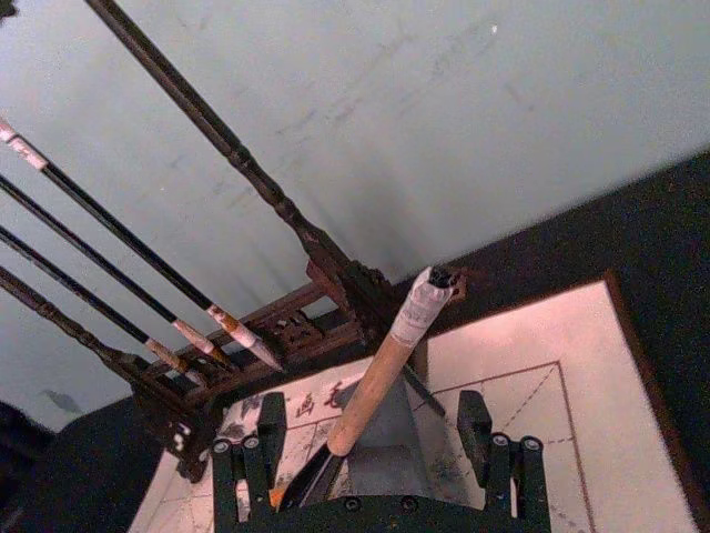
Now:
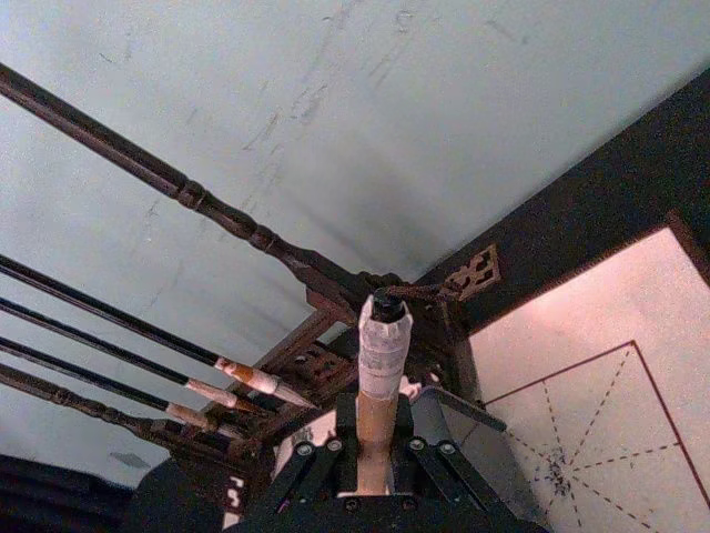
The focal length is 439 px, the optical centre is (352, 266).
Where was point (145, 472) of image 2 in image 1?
[75, 417]
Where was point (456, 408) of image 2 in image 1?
[409, 384]
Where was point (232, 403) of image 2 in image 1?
[208, 350]
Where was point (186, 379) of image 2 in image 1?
[175, 318]
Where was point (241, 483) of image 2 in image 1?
[188, 431]
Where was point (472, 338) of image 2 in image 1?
[430, 340]
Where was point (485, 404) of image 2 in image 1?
[432, 394]
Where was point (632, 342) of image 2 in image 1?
[557, 362]
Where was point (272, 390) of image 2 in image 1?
[250, 345]
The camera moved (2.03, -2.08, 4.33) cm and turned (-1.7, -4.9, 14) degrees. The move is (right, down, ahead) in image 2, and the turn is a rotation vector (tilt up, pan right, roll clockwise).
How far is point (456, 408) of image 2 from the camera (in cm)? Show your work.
Same point in image 1: (409, 384)
Lens distortion: small
Corrected for the turn = (409, 384) rotated by (1.7, 4.9, -14) degrees = (473, 350)
Shift in y = 350 − 408 = -58 px
Pixels from centre = 350 − 266 = 84 px
Depth = (focal length × move down − pixels from centre × move ahead) / shift = (439 × (-2.08) − 84 × 4.33) / (-58) = (-913.12 − 363.72) / (-58) = -1276.84 / (-58) = 22.0 cm
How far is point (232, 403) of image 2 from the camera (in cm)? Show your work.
Same point in image 1: (208, 350)
Lens distortion: small
Corrected for the turn = (208, 350) rotated by (1.7, 4.9, -14) degrees = (271, 362)
Shift in y = 362 − 403 = -41 px
Pixels from centre = 362 − 266 = 96 px
Depth = (focal length × move down − pixels from centre × move ahead) / shift = (439 × (-2.08) − 96 × 4.33) / (-41) = (-913.12 − 415.68) / (-41) = -1328.8 / (-41) = 32.4 cm
